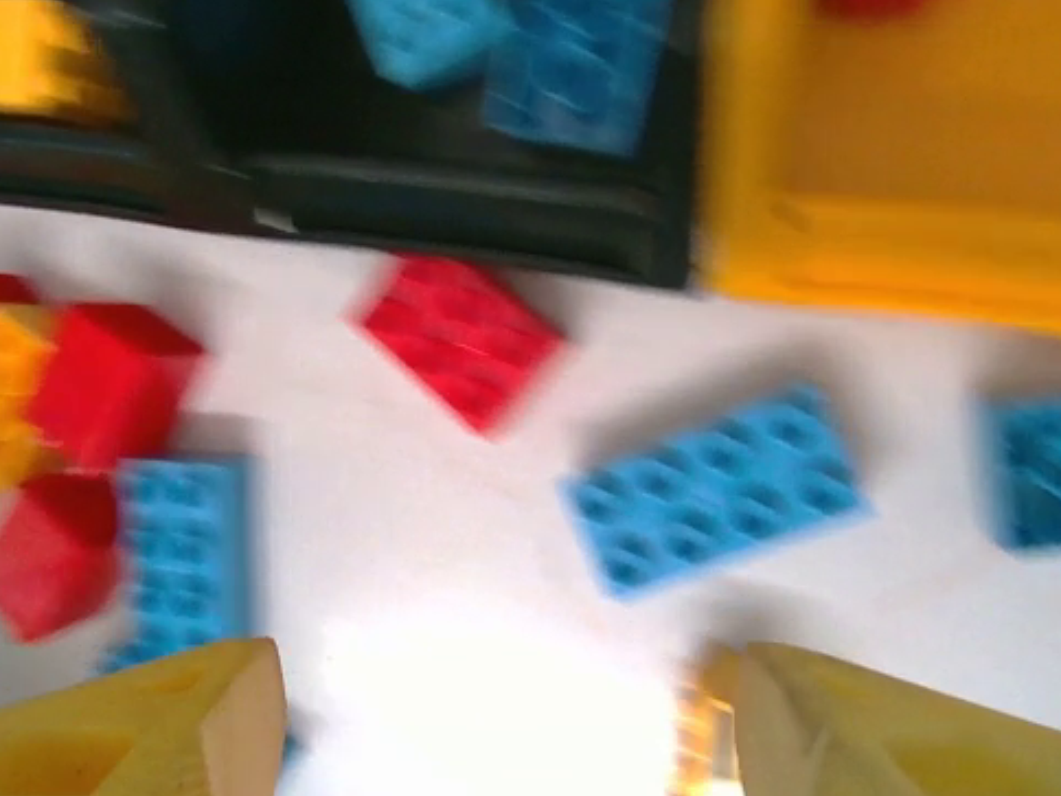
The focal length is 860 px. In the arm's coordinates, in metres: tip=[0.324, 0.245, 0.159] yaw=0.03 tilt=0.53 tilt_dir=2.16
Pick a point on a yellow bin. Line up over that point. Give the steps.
Yellow bin: pixel (941, 176)
Where the gripper would land: (654, 509)
Error right in the image ≈ 0.063 m
Error up in the image ≈ 0.077 m
Image right, in the arm's axes = (cos(yaw), sin(yaw)) = (cos(0.03), sin(0.03)) = (1.000, 0.030)
Image up, in the arm's axes = (-sin(yaw), cos(yaw)) = (-0.030, 1.000)
Move = error right × image right + error up × image up = 0.063 × (1.000, 0.030) + 0.077 × (-0.030, 1.000) = (0.061, 0.079) m
New position = tip + move = (0.324, 0.245) + (0.061, 0.079) = (0.385, 0.324) m
Distance to move = √(0.061² + 0.079²) = 0.100 m
Lined up before moving (within 0.02 m)? 0.100 ≥ 0.02, so no
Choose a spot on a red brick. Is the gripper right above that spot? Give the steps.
Red brick: pixel (459, 336)
Where the gripper would land: (654, 509)
Error right in the image ≈ -0.049 m
Error up in the image ≈ 0.041 m
Image right, in the arm's axes = (cos(yaw), sin(yaw)) = (cos(0.03), sin(0.03)) = (1.000, 0.030)
Image up, in the arm's axes = (-sin(yaw), cos(yaw)) = (-0.030, 1.000)
Move = error right × image right + error up × image up = -0.049 × (1.000, 0.030) + 0.041 × (-0.030, 1.000) = (-0.050, 0.040) m
New position = tip + move = (0.324, 0.245) + (-0.050, 0.040) = (0.274, 0.285) m
Distance to move = √((-0.050)² + 0.040²) = 0.064 m
Lined up (within 0.02 m)? 0.064 ≥ 0.02, so no
